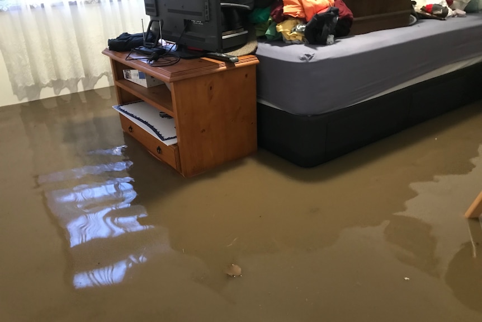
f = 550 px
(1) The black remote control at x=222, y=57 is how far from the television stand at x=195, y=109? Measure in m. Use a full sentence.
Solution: Between the television stand at x=195, y=109 and the black remote control at x=222, y=57, the distance is 0.32m.
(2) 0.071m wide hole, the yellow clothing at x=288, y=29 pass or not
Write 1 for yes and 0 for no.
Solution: 0
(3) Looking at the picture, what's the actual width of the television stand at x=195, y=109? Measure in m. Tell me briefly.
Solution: Width-wise, the television stand at x=195, y=109 comes in at 0.82m.
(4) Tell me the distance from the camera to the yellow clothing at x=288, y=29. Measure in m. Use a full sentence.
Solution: Seen from the camera, the yellow clothing at x=288, y=29 lies at a depth of 3.05m.
